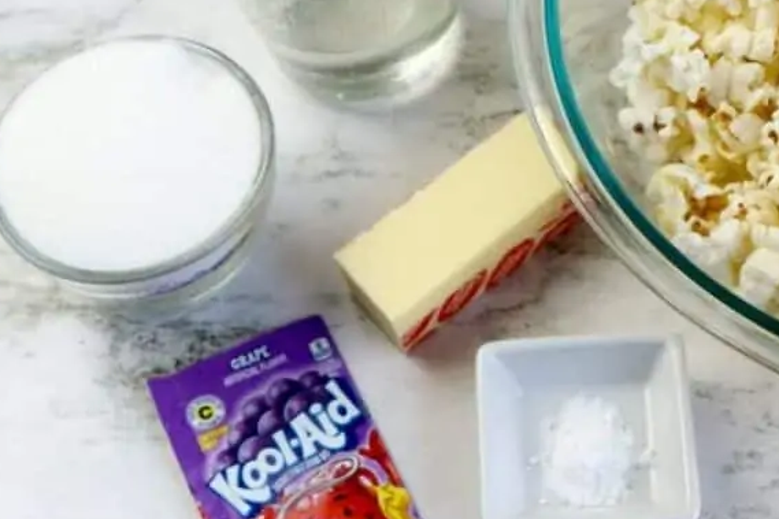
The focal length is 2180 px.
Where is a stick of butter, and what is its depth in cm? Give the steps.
Position in the image: (459, 234)
Edge pixels: (366, 312), (566, 149)
Span in pixels = √((566 − 366)² + (312 − 149)²) = 258 px
Real span ≈ 9.5 cm
Distance from the camera = focal length × real span ÷ span in pixels = 2180 × 9.5 ÷ 258 = 80.3 cm
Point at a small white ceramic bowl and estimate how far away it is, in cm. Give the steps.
Position in the image: (541, 397)
Edge pixels: (479, 425), (693, 436)
Span in pixels = √((693 − 479)² + (436 − 425)²) = 214 px
Real span ≈ 7.7 cm
Distance from the camera = focal length × real span ÷ span in pixels = 2180 × 7.7 ÷ 214 = 78.4 cm
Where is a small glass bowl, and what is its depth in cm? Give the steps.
Position in the image: (182, 267)
Edge pixels: (78, 296), (275, 136)
Span in pixels = √((275 − 78)² + (296 − 136)²) = 254 px
Real span ≈ 9.3 cm
Distance from the camera = focal length × real span ÷ span in pixels = 2180 × 9.3 ÷ 254 = 79.8 cm
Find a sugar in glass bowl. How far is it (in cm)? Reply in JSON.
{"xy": [133, 171], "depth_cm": 79.8}
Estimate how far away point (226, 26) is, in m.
0.889
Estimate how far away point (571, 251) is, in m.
0.844
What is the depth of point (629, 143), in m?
0.801
